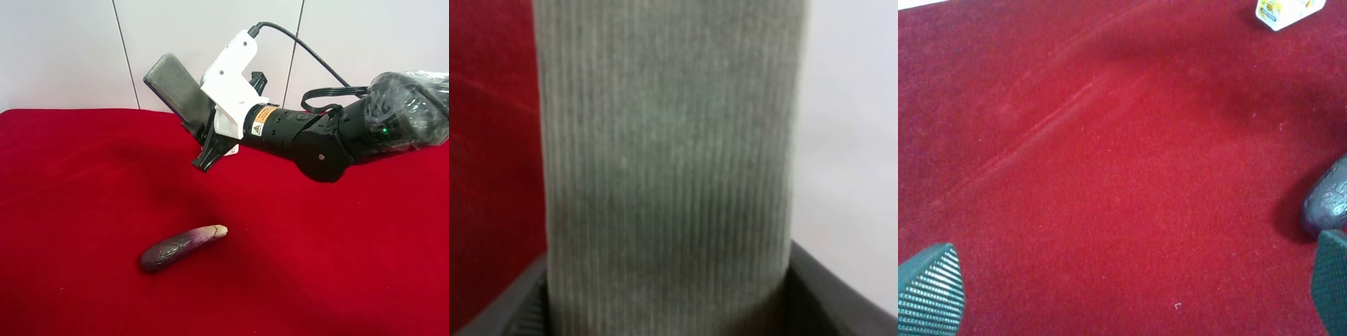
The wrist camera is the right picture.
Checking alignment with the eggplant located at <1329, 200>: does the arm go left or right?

right

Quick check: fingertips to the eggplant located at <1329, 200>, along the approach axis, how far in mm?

217 mm

